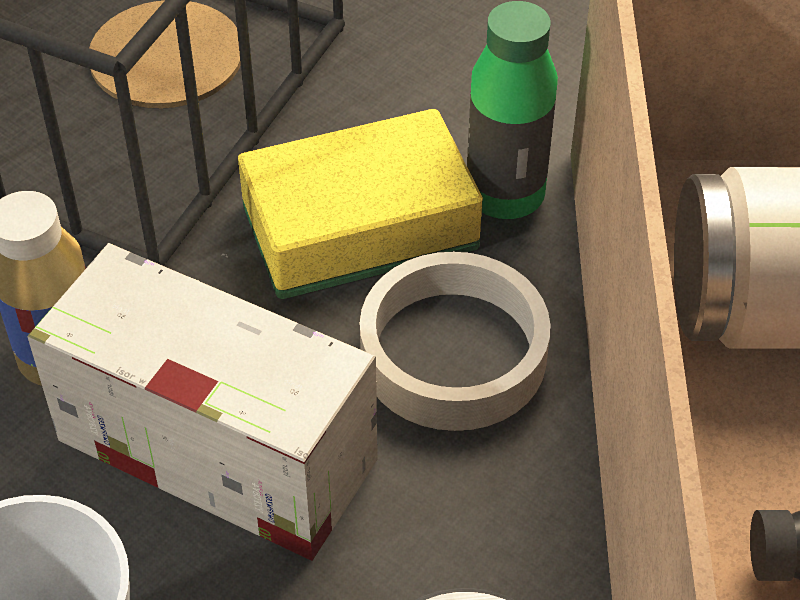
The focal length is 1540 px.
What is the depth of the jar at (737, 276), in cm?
71.9
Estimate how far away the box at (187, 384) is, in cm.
69.1
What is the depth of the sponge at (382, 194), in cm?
78.4
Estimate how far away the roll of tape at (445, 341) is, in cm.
72.9
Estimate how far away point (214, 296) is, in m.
0.67
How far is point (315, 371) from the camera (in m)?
0.65
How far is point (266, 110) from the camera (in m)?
0.85
